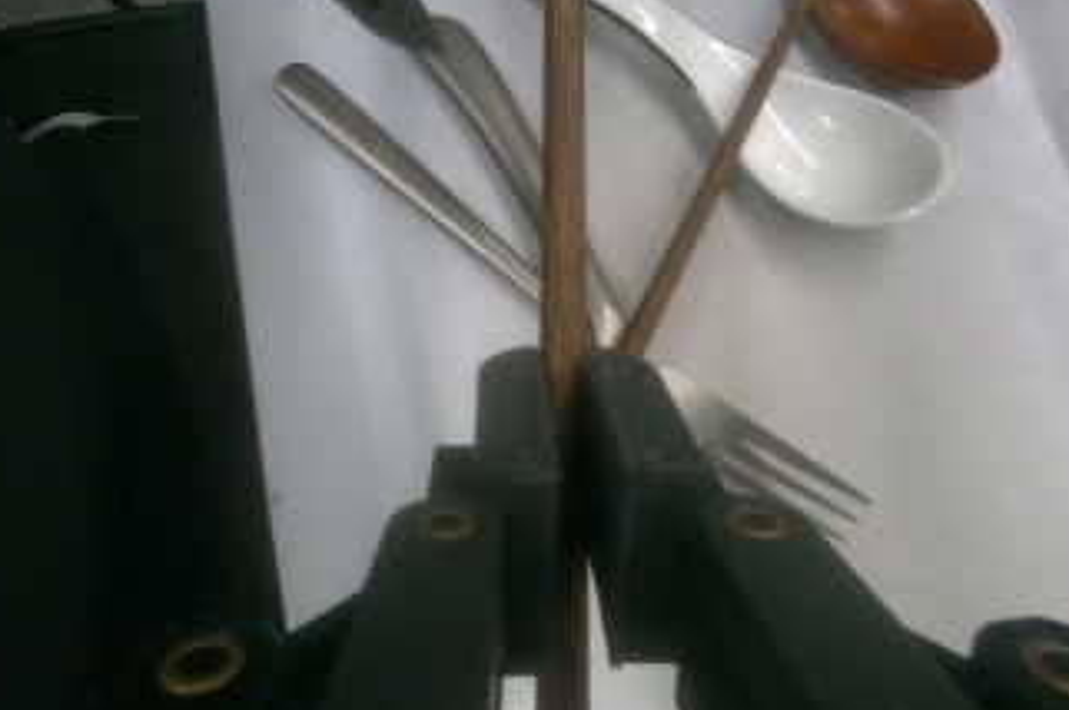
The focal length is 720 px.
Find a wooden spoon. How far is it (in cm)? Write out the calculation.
Pixel: (901, 14)
Opposite edges: (821, 23), (990, 23)
Apparent size = 990 - 821 = 169 px
Physical size ≈ 4.4 cm
Depth = focal length · physical size / apparent size = 720 · 4.4 / 169 = 18.7 cm
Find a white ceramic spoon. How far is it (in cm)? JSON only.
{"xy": [841, 154], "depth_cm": 19.0}
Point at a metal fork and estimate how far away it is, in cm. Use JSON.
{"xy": [758, 462], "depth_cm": 18.4}
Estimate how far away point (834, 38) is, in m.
0.204
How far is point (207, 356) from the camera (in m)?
0.226
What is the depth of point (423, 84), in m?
0.209
